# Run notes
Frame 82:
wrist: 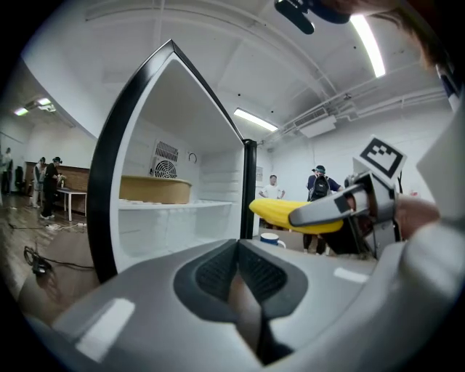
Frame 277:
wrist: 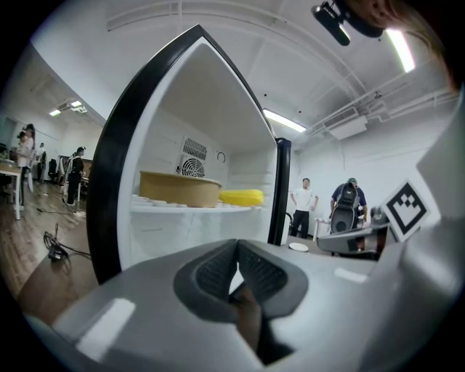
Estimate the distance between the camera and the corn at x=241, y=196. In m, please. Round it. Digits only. 0.3
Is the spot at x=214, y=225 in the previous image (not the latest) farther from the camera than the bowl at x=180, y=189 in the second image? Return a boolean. true
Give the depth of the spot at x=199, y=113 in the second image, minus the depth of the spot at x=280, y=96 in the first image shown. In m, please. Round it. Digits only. -1.8
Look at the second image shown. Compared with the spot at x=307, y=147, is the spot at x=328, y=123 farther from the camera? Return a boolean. false
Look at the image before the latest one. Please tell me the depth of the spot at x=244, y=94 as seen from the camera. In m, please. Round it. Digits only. 2.1
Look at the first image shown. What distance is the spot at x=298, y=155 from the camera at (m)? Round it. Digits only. 3.5
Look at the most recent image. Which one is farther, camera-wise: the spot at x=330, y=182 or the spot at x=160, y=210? spot at x=330, y=182
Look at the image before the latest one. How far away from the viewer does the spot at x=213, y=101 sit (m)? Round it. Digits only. 0.2
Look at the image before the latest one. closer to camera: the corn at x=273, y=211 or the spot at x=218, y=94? corn at x=273, y=211
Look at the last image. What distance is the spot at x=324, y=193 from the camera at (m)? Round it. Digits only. 2.9
